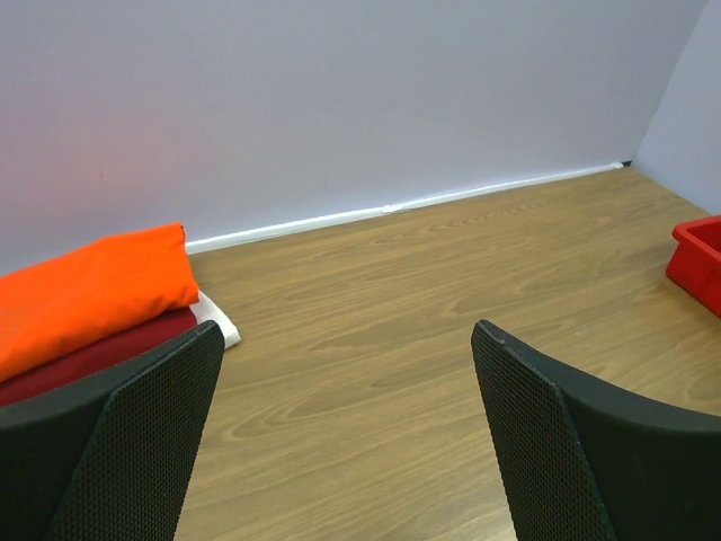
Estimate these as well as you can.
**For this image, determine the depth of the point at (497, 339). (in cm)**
12.5 cm or so.

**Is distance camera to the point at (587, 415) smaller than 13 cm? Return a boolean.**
true

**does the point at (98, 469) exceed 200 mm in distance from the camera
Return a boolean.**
false

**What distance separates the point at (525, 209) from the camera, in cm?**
Roughly 76.6 cm from the viewpoint.

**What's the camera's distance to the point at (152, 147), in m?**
Close to 0.576 m.

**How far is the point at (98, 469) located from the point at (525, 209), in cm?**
Approximately 77.6 cm.

